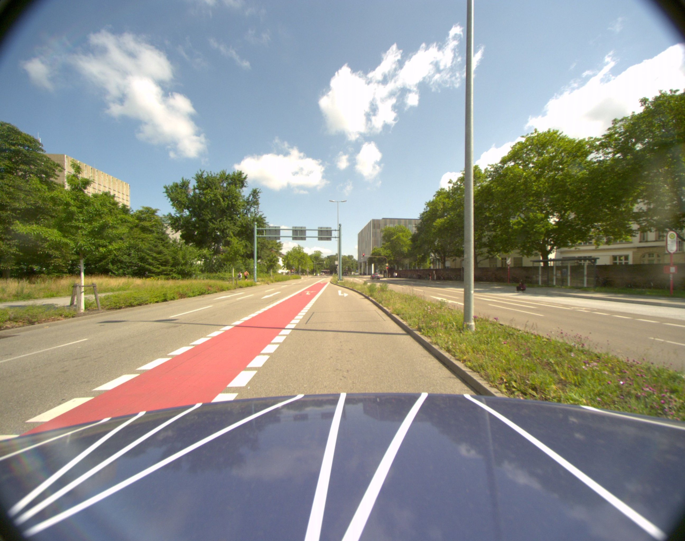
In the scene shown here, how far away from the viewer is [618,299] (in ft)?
43.6

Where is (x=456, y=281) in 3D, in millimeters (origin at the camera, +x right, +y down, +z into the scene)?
(17668, 1306, 37938)

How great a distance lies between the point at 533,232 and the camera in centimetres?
2470

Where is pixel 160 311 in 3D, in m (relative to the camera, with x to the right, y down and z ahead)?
(-8.77, 1.82, 11.51)

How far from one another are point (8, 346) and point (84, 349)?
237 centimetres

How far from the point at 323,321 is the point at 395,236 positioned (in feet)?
207

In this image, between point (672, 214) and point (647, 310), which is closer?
point (647, 310)

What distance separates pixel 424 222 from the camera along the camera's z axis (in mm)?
47005

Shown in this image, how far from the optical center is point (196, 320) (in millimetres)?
9154

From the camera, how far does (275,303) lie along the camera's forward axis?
13.5 metres

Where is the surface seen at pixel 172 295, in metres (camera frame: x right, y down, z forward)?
(-9.99, 1.29, 14.04)

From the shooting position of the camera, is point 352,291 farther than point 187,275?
No

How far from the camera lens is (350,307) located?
1120 cm

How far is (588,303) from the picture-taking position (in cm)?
1336

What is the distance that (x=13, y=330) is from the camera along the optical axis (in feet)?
24.1

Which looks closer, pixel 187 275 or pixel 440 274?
pixel 187 275

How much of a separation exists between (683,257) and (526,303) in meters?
47.7

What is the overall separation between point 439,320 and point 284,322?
16.5 ft

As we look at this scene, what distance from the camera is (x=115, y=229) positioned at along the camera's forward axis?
10.2m

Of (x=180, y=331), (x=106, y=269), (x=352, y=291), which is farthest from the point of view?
(x=106, y=269)

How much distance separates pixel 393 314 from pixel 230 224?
113ft

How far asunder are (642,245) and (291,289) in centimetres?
6017

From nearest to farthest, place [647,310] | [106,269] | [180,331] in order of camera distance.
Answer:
[180,331]
[647,310]
[106,269]
